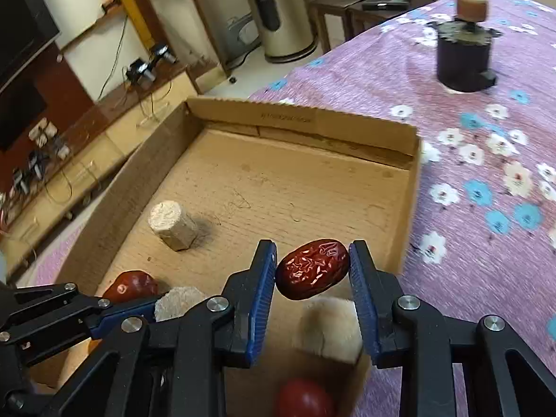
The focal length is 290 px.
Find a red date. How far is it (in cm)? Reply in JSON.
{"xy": [317, 265], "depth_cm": 10.9}
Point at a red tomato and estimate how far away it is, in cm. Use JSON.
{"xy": [303, 406], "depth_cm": 10.0}
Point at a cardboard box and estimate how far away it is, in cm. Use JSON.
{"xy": [288, 175], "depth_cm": 21.5}
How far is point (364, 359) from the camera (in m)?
0.111
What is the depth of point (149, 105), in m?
1.415
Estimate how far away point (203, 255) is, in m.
0.182
